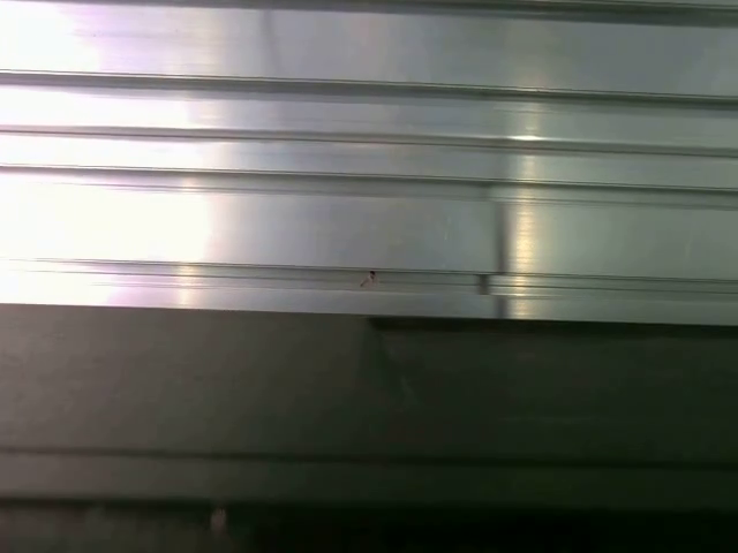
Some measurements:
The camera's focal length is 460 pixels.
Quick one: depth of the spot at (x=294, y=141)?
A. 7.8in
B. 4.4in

A

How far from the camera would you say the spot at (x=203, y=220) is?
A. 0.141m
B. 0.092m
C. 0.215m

C

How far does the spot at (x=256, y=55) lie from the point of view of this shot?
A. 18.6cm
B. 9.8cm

A

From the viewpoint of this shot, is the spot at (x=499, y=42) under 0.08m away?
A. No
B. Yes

A

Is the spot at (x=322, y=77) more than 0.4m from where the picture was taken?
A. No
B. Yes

A

